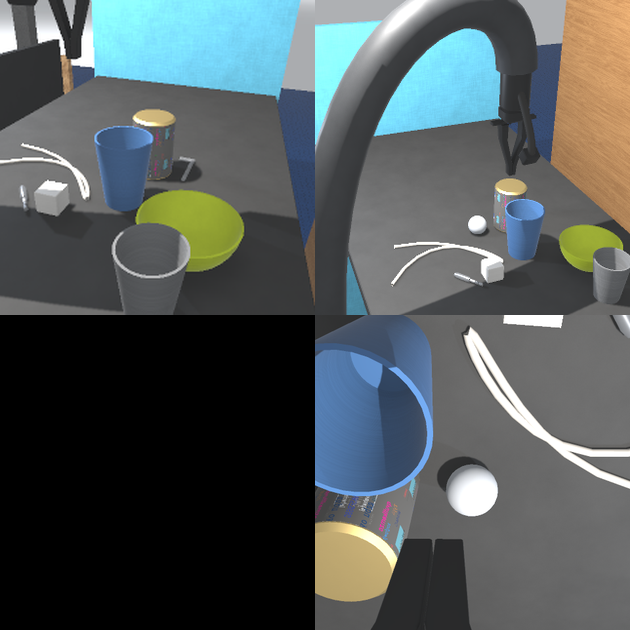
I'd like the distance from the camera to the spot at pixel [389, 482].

approx. 232 mm

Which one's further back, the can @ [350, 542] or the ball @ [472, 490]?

the ball

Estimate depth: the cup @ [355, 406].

approx. 285 mm

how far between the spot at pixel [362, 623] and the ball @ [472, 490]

approx. 265 mm

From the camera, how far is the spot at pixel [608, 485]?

approx. 361 mm

